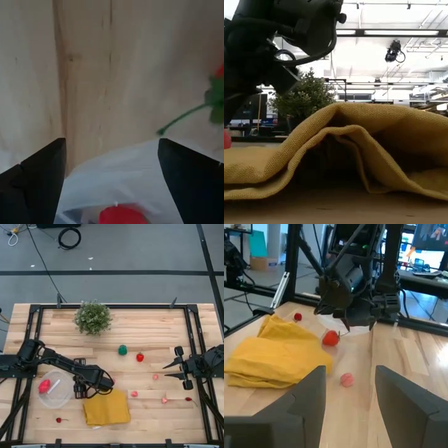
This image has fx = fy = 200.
Input: left or right to line up w/ the green stem located at x=219, y=99? Tell me briefly.
Output: Easy: right.
Input: My hand camera: how far up or down to the green stem located at x=219, y=99 from my aim? Report lengths in mm. A rough figure will do. Tell me briefly.
Output: Just 28 millimeters up.
